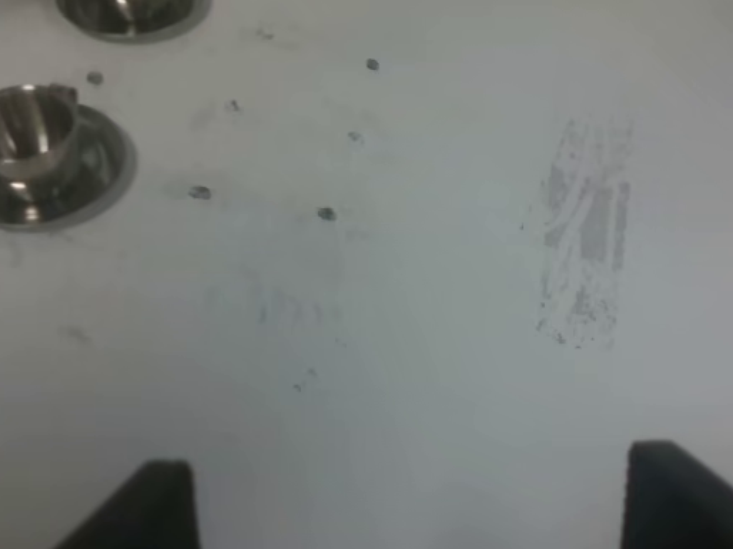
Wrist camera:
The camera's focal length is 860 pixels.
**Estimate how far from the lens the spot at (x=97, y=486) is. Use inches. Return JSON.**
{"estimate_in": 12.8}

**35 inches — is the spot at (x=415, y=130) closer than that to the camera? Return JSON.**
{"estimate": true}

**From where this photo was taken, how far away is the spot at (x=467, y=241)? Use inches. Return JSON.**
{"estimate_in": 16.0}

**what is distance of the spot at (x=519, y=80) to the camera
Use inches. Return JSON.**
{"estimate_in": 18.9}

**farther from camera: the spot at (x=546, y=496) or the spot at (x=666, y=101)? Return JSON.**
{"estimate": "spot at (x=666, y=101)"}

